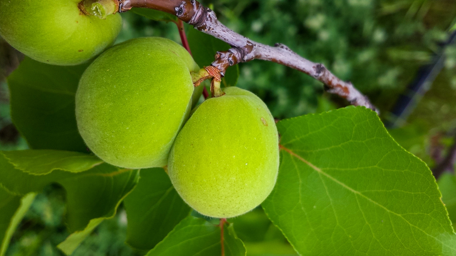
Is the green apricot located at <136, 101> more than 1.6 centimetres wide, edge to edge?
yes
To grasp the red stem located at <188, 47>, what opening width is needed? Tell me briefly.
Maybe 0.2 centimetres.
How far away does the red stem located at <188, 47> sit from the point where this was shot? Tell me briefly.
Maybe 15.2 centimetres.
Depth comparison between the green apricot located at <136, 101> and the out-of-focus leaf located at <46, 105>: which is farther? Tell me briefly.
Looks like the out-of-focus leaf.
